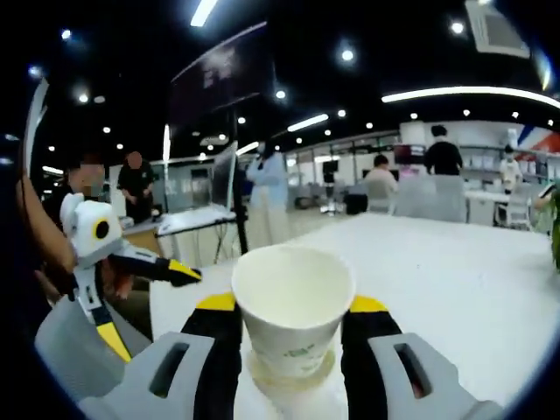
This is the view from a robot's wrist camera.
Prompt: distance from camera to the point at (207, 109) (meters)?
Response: 0.570m, roughly.

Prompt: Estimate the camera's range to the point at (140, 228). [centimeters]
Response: About 133.2cm.

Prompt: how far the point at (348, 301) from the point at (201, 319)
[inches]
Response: Roughly 2.8in in a straight line.

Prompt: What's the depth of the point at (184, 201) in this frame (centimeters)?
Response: 526.5cm, roughly.

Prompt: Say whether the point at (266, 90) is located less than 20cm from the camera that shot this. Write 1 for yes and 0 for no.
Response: 0

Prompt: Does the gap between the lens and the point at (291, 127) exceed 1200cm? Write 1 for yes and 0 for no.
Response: 0

